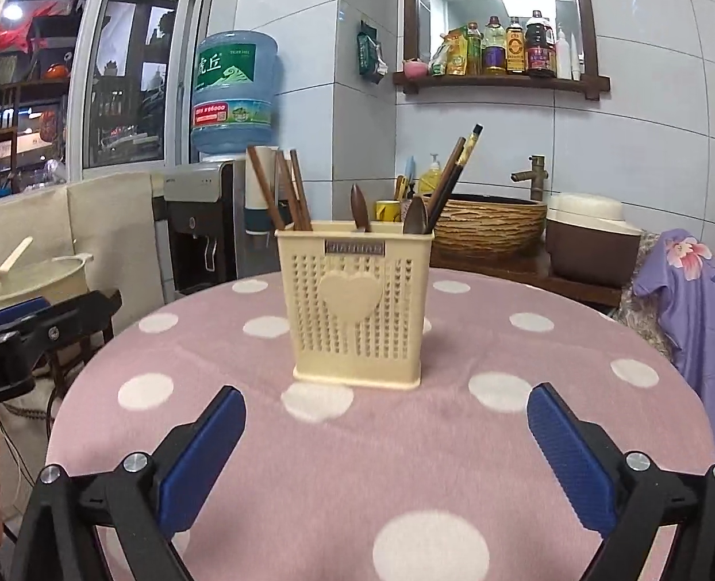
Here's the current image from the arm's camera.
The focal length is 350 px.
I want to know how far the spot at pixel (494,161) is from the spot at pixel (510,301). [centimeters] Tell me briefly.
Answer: The distance is about 74 centimeters.
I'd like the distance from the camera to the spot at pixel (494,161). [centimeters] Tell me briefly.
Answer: The depth is 110 centimeters.
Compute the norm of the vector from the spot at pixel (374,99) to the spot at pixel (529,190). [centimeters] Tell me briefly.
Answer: ~62 centimeters
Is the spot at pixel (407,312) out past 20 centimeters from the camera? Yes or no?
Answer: yes
